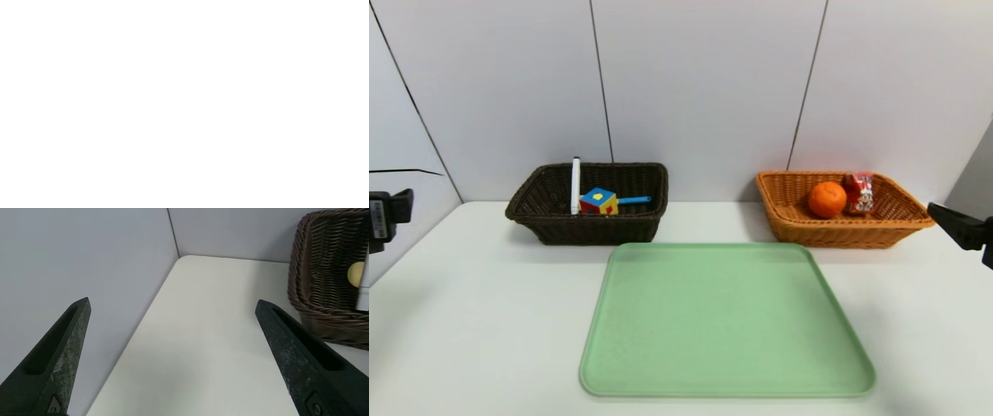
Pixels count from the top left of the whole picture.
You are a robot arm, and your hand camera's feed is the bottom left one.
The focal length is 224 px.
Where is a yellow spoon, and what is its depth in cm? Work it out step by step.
Position in the image: (355, 274)
Edge pixels: (351, 284), (357, 262)
Span in pixels = √((357 - 351)² + (284 - 262)²) = 23 px
Physical span ≈ 3.3 cm
Distance = focal length × physical span / span in pixels = 224 × 3.3 / 23 = 32.1 cm
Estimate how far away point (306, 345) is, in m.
0.090
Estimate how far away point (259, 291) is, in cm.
40.3
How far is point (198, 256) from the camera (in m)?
0.508
